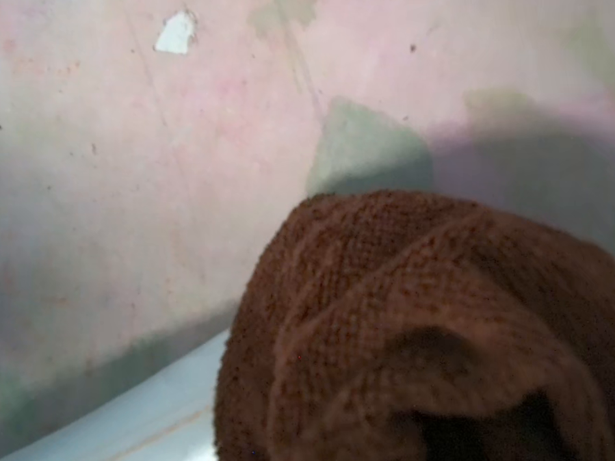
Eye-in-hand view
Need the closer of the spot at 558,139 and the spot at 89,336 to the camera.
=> spot at 558,139
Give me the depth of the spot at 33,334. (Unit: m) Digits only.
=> 0.145
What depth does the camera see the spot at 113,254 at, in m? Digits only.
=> 0.134
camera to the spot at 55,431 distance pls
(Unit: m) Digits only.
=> 0.145
